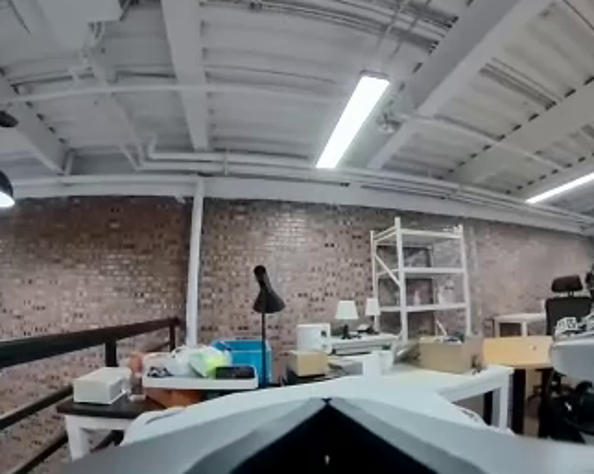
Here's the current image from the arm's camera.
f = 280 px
Tell me the distance from the viewpoint to the surface at (x=264, y=76). Roughly is fine. Spell it out.

Two hundred twenty-six centimetres.

400 centimetres: is the surface at (x=231, y=242) farther than that from the camera? Yes or no?

No.

what depth is the surface at (x=213, y=279) at
Roughly is fine. Spell it out.

Three hundred six centimetres.

Work out how far the surface at (x=347, y=137) is from the camera's viewpoint. Roughly is fine. Spell it out.

Two hundred seventeen centimetres.

Need depth of the surface at (x=288, y=296) from the camera. Roughly is fine. Spell it out.

Three hundred sixteen centimetres.

Measure the straight-line distance from the surface at (x=264, y=76) to the surface at (x=288, y=296). Roughly is fine. Spell it out.

Two hundred twenty-six centimetres.

So which is further, the surface at (x=353, y=102) or the surface at (x=559, y=142)?

The surface at (x=559, y=142).

